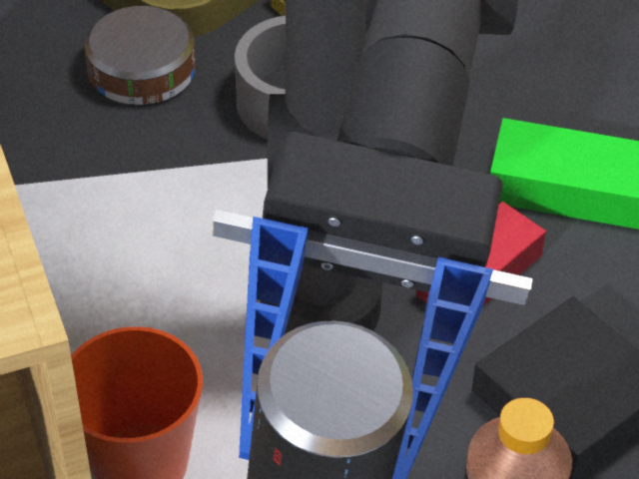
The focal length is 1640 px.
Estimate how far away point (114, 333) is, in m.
1.016
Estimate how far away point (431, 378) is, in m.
1.104
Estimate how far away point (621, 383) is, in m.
1.065
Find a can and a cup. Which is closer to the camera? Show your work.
Can: pixel (140, 55), depth: about 126.1 cm
Cup: pixel (137, 402), depth: about 105.8 cm
Comparison: 105.8 < 126.1
Closer: cup
